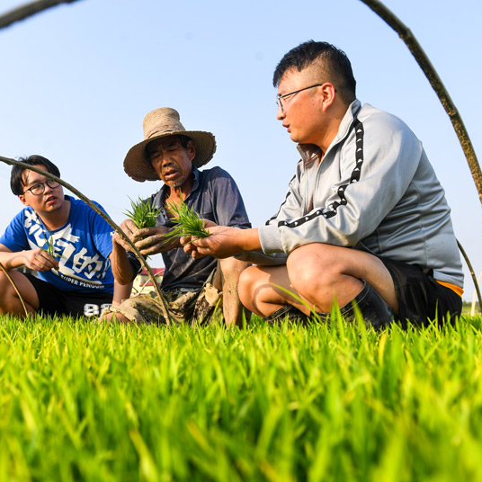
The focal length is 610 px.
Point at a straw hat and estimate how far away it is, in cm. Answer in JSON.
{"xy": [162, 129], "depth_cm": 212.8}
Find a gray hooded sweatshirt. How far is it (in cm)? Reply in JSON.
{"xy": [368, 199], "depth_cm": 136.1}
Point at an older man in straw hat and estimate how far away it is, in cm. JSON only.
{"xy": [198, 195], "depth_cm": 216.4}
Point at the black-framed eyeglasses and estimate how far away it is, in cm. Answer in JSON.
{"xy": [290, 93], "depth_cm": 155.8}
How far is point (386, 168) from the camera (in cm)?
137.5
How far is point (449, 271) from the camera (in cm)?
149.3
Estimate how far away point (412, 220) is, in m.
1.481
